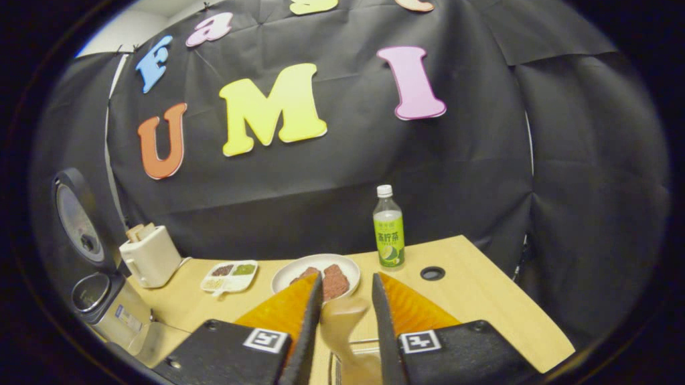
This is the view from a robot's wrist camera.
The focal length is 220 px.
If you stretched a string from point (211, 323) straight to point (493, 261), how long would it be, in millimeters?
957

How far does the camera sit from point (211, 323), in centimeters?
6.2

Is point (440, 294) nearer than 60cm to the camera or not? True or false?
True

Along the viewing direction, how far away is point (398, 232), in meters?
0.435

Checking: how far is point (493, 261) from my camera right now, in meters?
0.690

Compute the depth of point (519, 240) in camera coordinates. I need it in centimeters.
65.4

